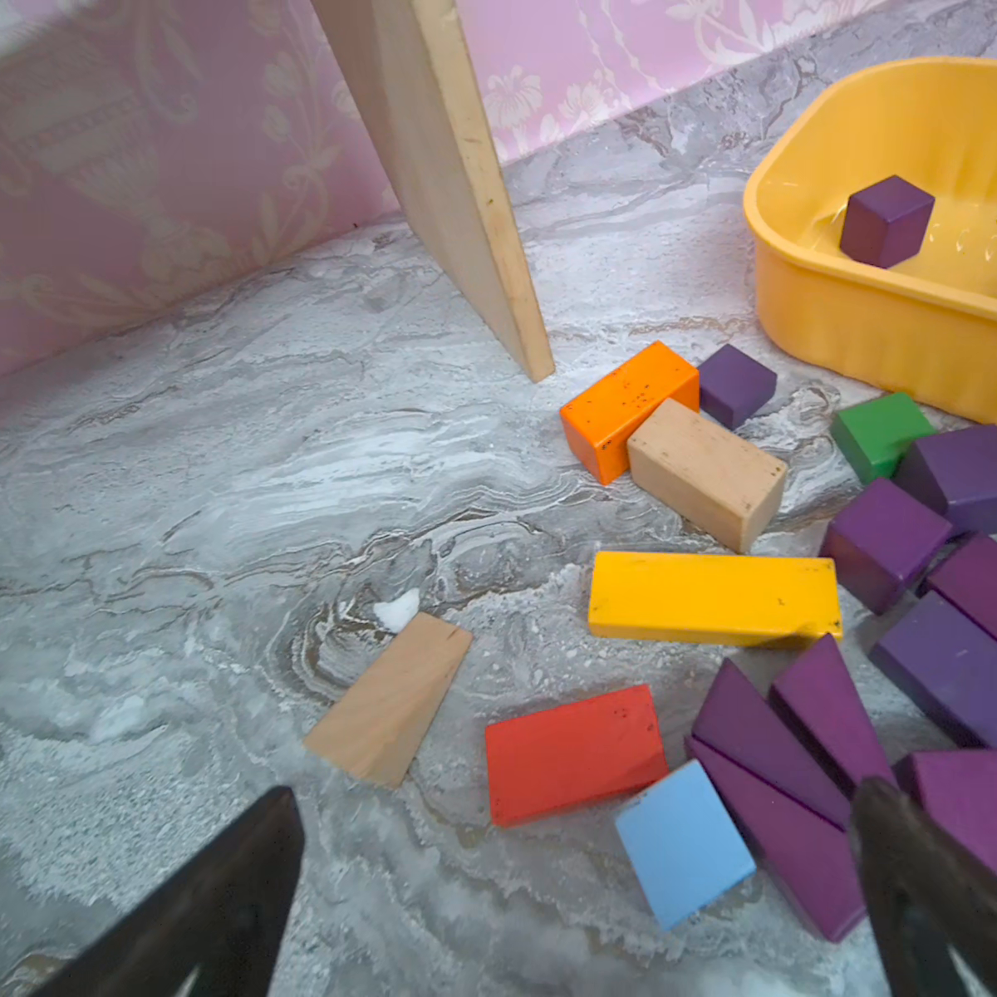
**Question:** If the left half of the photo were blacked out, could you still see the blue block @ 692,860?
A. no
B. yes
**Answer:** B. yes

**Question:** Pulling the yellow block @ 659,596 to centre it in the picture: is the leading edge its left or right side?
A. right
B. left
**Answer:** B. left

